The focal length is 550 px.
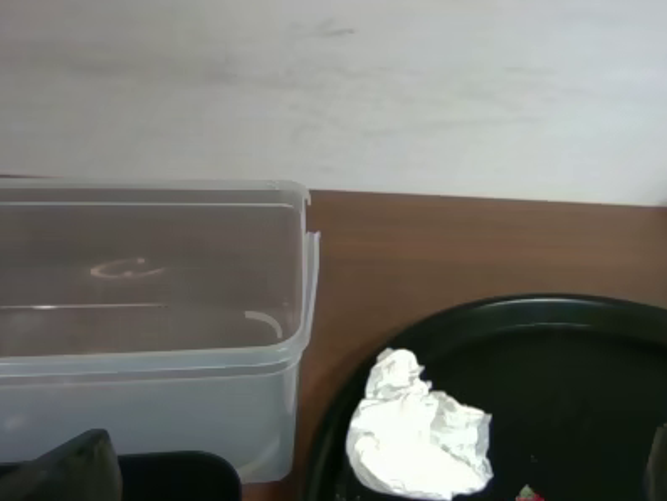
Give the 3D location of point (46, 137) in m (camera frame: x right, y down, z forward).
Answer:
(-0.312, -0.124, 0.634)

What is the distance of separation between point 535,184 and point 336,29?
0.277 m

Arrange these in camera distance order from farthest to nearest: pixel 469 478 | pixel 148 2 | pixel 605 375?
pixel 148 2
pixel 605 375
pixel 469 478

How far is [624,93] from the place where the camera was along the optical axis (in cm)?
55.7

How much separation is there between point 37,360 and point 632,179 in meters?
0.609

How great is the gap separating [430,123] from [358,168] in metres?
0.095

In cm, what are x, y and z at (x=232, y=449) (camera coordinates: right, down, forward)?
(-4.7, 9.4, 26.1)

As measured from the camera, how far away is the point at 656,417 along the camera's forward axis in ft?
1.061

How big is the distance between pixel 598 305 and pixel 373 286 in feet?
0.594

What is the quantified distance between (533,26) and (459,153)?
14.9cm

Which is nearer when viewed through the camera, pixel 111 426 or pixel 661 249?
pixel 111 426

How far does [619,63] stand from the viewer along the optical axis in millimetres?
543

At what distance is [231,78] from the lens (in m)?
0.586

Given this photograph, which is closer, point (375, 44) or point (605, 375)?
point (605, 375)

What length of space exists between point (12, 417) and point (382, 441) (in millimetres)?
167

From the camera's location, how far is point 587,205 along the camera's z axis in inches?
24.01

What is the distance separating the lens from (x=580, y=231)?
55.4cm

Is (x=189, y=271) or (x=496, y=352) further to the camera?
(x=189, y=271)

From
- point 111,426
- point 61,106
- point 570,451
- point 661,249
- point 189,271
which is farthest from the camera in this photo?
point 61,106

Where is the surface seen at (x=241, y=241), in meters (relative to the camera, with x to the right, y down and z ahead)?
(-0.064, -0.006, 0.397)

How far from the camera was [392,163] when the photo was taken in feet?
2.023

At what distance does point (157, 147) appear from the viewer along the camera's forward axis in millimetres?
629

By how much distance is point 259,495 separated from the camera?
282 millimetres
